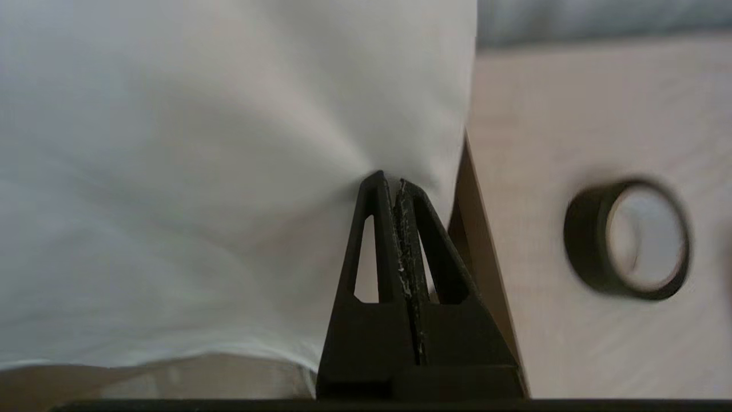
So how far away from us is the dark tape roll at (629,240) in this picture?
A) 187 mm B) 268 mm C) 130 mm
A) 187 mm
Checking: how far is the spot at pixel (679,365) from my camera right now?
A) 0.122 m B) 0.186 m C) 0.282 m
B) 0.186 m
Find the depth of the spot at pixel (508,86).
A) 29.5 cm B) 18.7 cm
B) 18.7 cm
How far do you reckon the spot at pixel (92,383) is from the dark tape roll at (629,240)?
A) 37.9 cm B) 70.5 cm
B) 70.5 cm
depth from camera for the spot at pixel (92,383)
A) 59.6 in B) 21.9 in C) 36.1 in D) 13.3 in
B) 21.9 in
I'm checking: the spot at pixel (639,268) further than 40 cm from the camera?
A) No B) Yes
A) No
